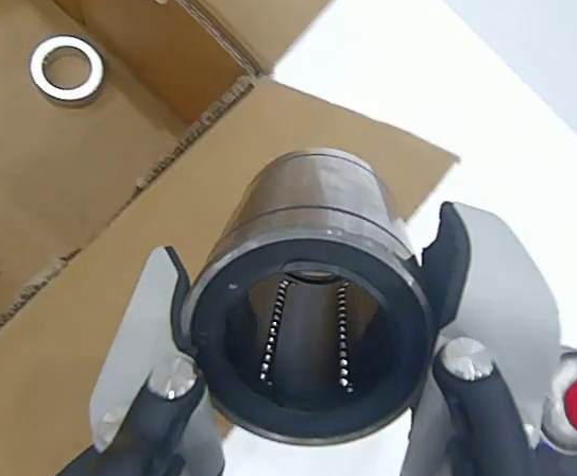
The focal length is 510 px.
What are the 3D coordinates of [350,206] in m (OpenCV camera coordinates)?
(0.012, -0.007, 0.104)

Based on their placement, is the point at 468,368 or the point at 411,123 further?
the point at 411,123

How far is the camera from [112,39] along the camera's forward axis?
38.6cm

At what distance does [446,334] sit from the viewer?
0.09m

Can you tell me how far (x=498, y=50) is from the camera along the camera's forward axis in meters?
1.27

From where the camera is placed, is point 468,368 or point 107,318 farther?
point 107,318

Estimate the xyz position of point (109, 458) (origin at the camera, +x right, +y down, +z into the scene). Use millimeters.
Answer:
(-28, 33, 78)

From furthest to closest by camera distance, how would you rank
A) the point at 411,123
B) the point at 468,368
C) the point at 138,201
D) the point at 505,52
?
1. the point at 505,52
2. the point at 411,123
3. the point at 138,201
4. the point at 468,368

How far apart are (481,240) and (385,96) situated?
1.286 feet

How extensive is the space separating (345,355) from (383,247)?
0.03m

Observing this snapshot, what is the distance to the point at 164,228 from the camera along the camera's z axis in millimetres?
237

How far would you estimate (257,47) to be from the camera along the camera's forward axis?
0.26 meters

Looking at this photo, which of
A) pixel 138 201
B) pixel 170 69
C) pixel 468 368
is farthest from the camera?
pixel 170 69

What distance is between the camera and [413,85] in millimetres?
475

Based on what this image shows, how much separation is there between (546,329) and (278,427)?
0.06m

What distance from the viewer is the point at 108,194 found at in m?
0.40

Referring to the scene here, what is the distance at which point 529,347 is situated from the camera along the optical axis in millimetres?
87

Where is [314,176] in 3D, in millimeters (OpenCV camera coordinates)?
(5, -15, 121)

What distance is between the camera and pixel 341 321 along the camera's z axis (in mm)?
119

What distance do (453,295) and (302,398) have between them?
0.121 ft

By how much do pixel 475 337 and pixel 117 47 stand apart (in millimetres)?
376

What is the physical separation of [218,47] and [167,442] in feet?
0.77

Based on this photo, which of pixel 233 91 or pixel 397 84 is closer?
pixel 233 91
